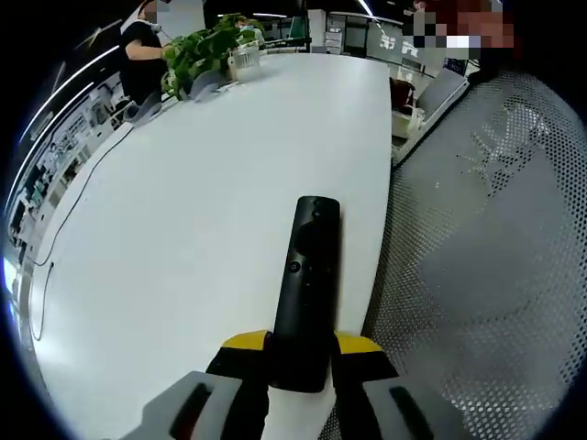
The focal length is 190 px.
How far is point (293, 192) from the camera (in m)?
0.191
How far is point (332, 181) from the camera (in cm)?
19.7
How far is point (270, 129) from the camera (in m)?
0.259
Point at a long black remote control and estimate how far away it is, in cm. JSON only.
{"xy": [300, 341], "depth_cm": 9.9}
